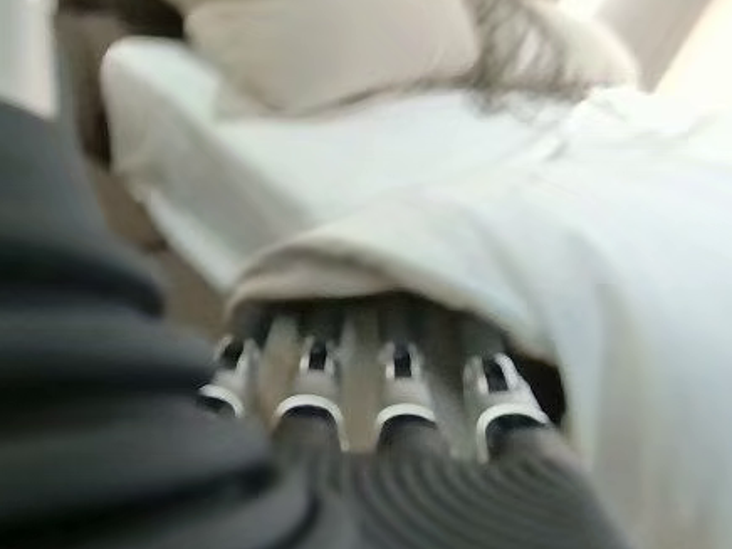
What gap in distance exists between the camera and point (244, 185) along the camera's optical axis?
54.0 centimetres

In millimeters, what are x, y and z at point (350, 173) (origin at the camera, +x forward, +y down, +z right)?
(557, -112, -17)

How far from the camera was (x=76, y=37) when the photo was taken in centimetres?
63.1

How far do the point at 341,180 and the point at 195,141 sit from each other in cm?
18.8

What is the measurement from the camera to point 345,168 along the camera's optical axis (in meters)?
0.56

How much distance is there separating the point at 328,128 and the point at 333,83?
72 millimetres

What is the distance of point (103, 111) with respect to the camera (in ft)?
2.19

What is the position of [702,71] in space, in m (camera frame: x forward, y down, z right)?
(2.741, -1.061, 1.746)

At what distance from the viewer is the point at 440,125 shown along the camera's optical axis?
756mm

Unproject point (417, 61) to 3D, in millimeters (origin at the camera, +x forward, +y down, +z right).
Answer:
(813, -345, 83)

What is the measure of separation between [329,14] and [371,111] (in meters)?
0.14

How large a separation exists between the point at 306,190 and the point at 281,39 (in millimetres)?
257

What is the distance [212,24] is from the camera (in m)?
0.64

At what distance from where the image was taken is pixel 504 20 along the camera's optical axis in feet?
3.43

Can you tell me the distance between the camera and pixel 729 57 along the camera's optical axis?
265.2 cm

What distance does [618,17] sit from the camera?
2.72 m
